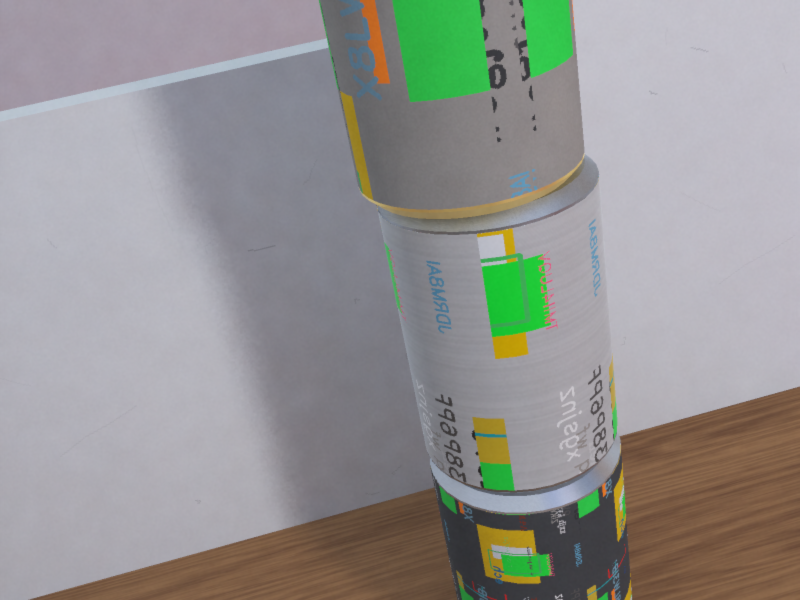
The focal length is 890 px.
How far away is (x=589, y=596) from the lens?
0.338 m

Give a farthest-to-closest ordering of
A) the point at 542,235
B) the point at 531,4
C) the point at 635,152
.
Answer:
the point at 635,152 > the point at 542,235 > the point at 531,4

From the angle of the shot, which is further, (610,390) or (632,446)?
(632,446)

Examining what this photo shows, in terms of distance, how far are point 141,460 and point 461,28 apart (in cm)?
30.3

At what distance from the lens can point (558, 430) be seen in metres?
0.301

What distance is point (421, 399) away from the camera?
319 millimetres

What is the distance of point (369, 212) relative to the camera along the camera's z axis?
0.415 meters

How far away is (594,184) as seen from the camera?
10.97 inches

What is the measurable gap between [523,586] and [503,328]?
0.368 feet

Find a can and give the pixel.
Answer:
[510,337]

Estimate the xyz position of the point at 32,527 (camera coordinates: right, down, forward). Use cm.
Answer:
(-18.8, 11.6, 45.4)

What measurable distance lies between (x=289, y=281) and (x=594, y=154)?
0.518ft

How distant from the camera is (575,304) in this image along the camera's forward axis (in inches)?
11.17

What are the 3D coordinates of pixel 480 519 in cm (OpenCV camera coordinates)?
(2.9, 8.0, 32.3)

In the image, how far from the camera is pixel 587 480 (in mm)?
318

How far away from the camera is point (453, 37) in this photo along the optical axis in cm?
23.4

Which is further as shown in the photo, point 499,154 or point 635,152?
point 635,152

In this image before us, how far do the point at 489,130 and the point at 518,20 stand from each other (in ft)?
0.099
